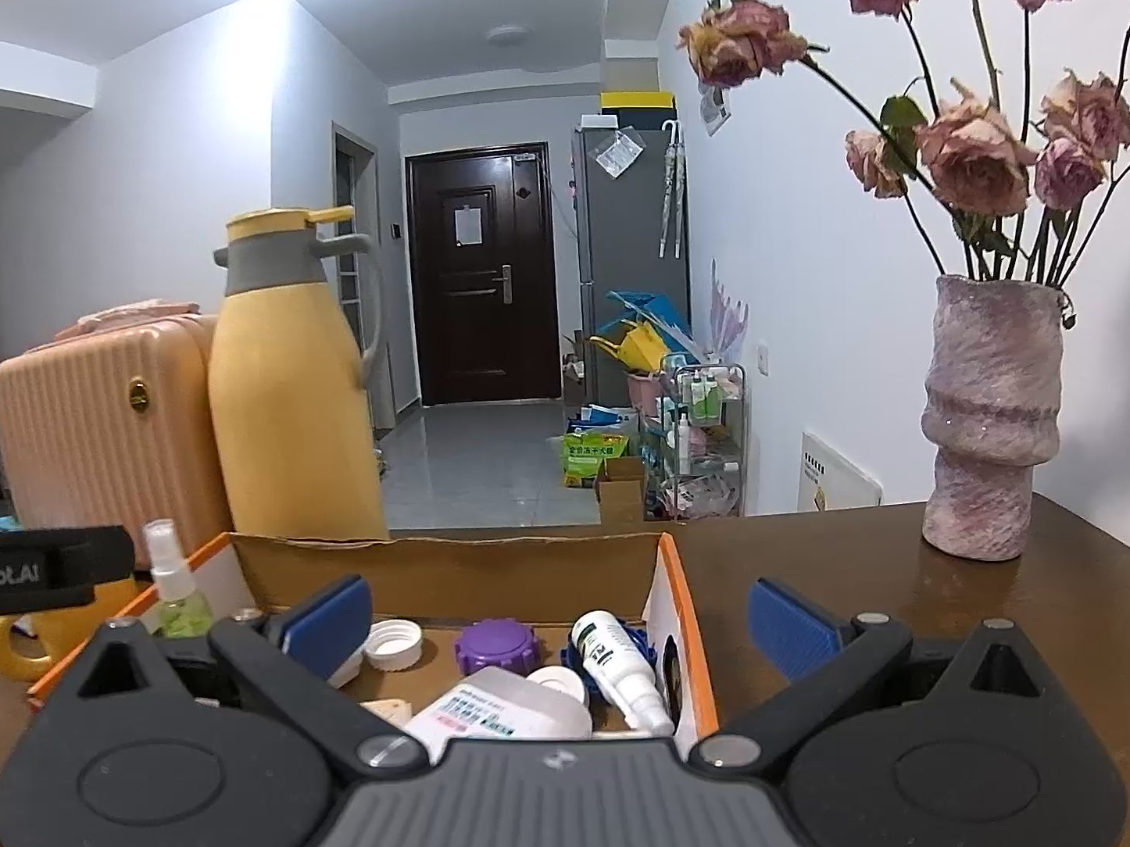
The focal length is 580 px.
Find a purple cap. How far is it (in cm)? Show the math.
Pixel: (492, 648)
Edges: (453, 647), (541, 647)
Size in the image = 541 - 453 = 88 px
True size: about 5.4 cm
Distance from the camera = focal length * true size / size in the image = 580 * 5.4 / 88 = 35.6 cm
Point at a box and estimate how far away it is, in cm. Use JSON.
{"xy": [444, 571], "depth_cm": 38.2}
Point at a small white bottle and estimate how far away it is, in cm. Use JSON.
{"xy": [616, 665], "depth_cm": 27.6}
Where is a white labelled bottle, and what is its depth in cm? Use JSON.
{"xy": [498, 712], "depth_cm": 22.1}
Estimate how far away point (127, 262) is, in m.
2.361
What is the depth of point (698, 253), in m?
2.558
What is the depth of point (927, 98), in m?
0.653
